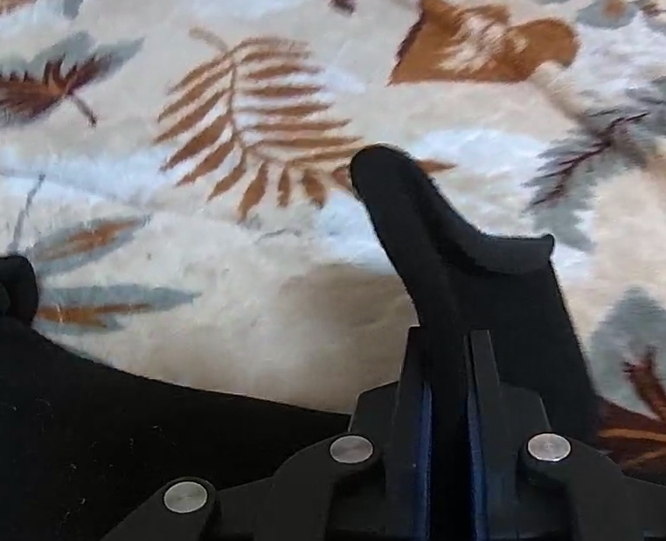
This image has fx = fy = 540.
Taking depth into account, the surface at [663, 99] and the surface at [338, 27] are 9 in apart.
The nearer to the camera, of the surface at [338, 27] and the surface at [245, 246], is the surface at [245, 246].
Depth comparison of the surface at [220, 9] and the surface at [590, 105]: the farther is the surface at [220, 9].
The real-world distance between the surface at [368, 43] and the surface at [590, 105] is approximately 6 in.
Of the surface at [663, 99] and the surface at [368, 43], the more distant from the viewpoint is the surface at [368, 43].
The estimated depth of the surface at [426, 367] from the camera is 4 in.
Measured point to point, the surface at [245, 246] and the surface at [426, 367] are 6 in apart.
